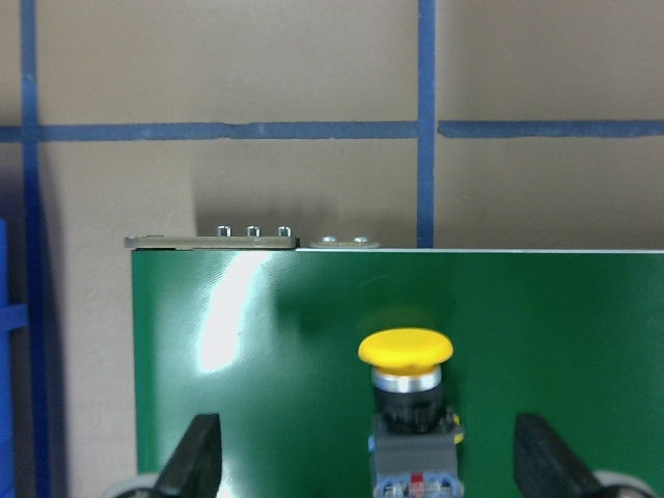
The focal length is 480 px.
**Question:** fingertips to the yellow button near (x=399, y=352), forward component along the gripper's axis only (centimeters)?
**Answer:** 6.4

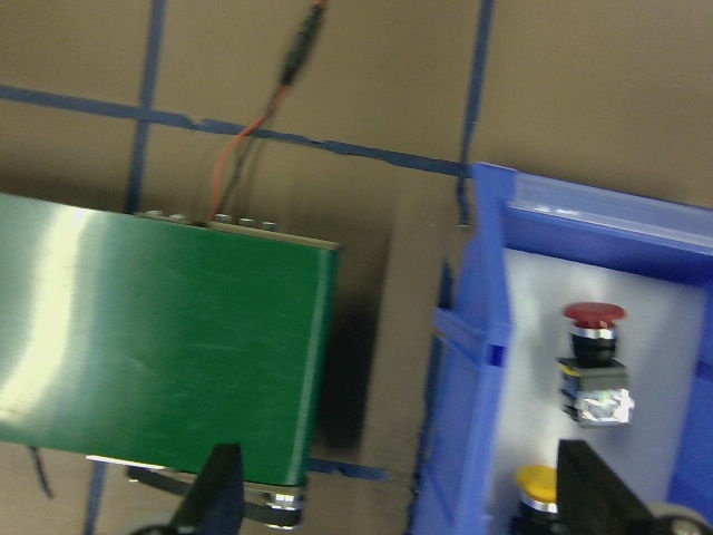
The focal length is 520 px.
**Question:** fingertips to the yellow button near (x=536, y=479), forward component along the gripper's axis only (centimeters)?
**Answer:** 18.8

